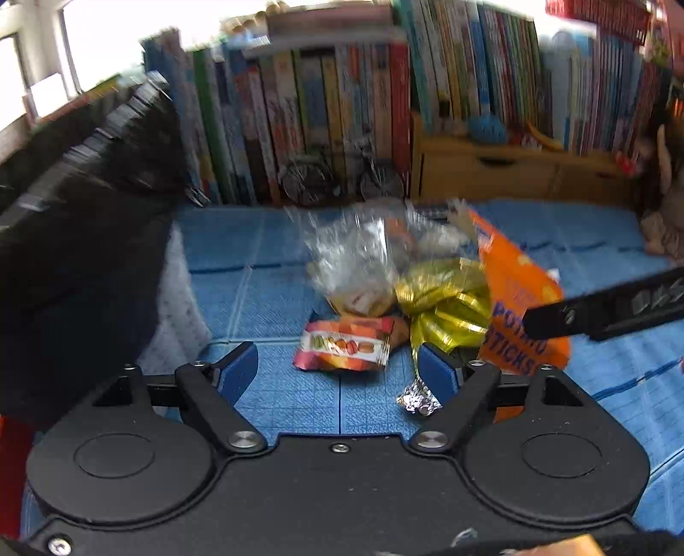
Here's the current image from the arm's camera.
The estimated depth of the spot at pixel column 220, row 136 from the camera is 0.40 meters.
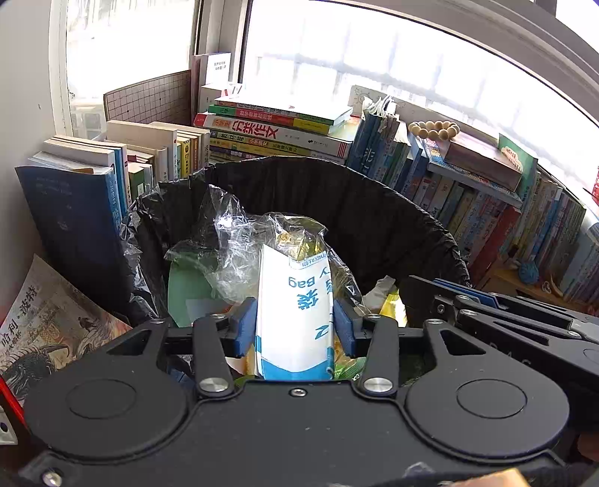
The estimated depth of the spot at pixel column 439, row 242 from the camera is 0.26 meters.
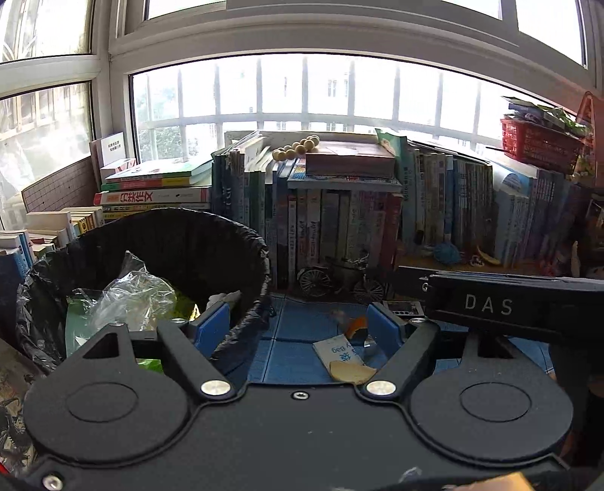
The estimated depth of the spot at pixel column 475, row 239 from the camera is 0.56 meters.
